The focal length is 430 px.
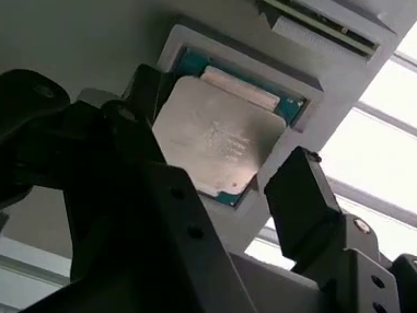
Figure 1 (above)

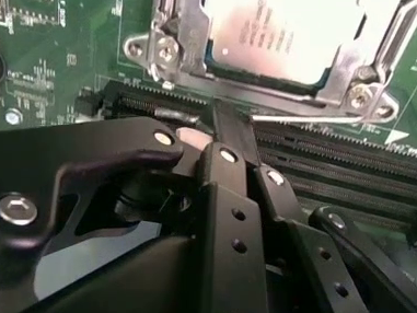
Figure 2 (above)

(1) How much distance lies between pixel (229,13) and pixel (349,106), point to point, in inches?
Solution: Between pixel (229,13) and pixel (349,106), the distance is 2.2 inches.
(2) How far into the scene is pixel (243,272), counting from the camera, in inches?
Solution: From where the picture was taken, pixel (243,272) is about 3.0 inches away.
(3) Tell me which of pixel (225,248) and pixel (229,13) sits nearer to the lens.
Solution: Of pixel (225,248) and pixel (229,13), the one in front from the camera's view is pixel (225,248).
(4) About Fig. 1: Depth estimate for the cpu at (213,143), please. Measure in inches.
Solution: The depth of the cpu at (213,143) is 6.3 inches.
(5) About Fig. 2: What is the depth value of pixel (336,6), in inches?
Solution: The range from the camera to pixel (336,6) is 5.3 inches.
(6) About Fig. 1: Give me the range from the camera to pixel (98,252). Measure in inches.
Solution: The depth of pixel (98,252) is 3.6 inches.
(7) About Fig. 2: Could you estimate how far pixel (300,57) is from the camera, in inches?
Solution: Looking through the camera, pixel (300,57) is about 5.7 inches away.
